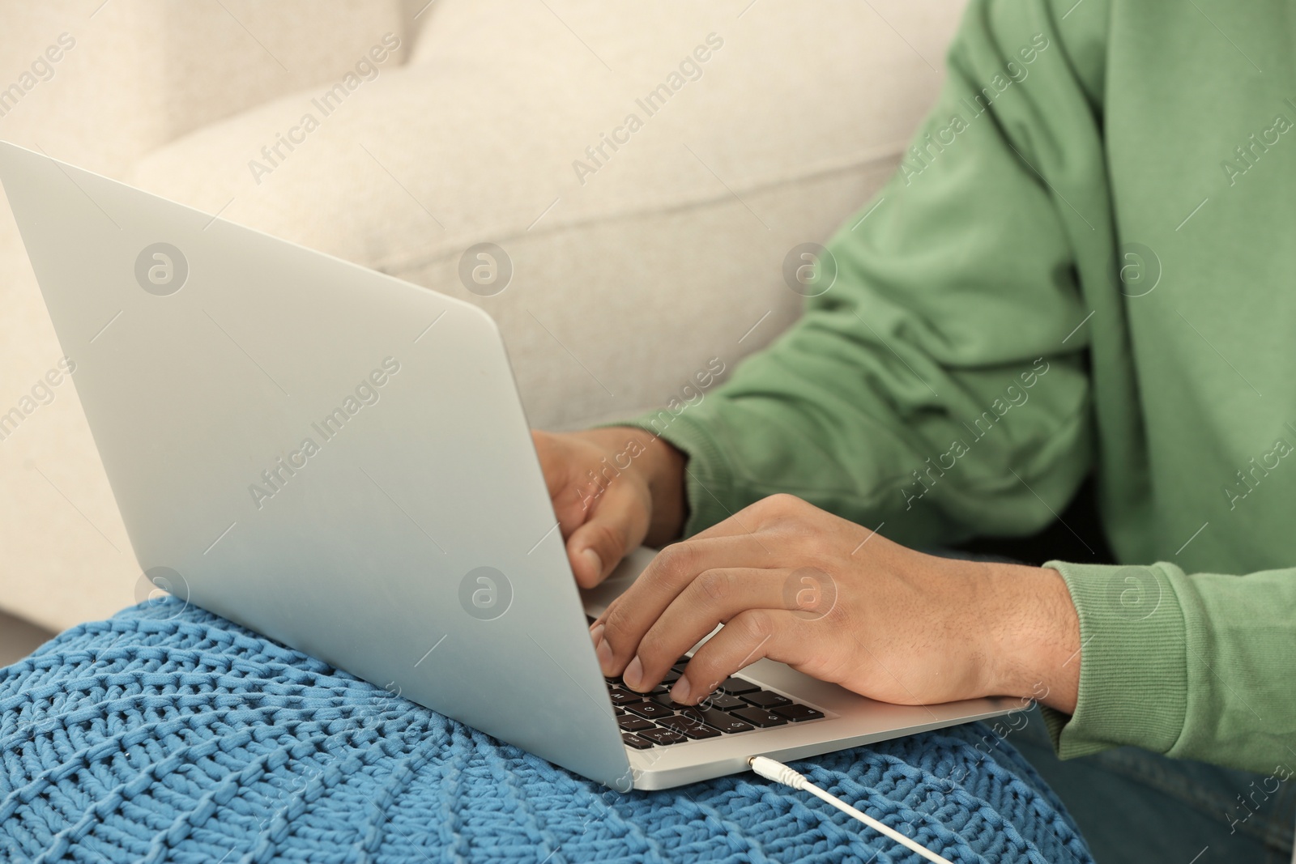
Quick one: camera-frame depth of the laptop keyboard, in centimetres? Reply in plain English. Roughly 61.2 centimetres from the viewpoint.
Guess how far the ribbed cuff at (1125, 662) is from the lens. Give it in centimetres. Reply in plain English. Close to 66.0 centimetres.
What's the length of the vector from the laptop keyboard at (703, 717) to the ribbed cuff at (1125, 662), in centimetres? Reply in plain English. Looks like 19.6 centimetres.
